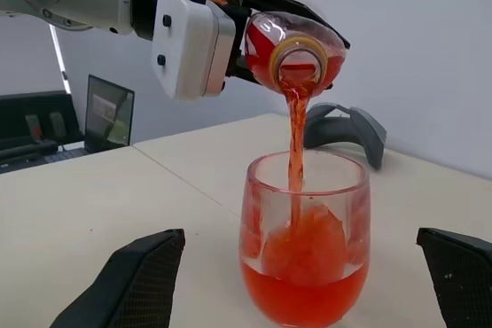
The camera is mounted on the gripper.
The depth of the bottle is eighteen centimetres.
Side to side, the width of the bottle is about six centimetres.
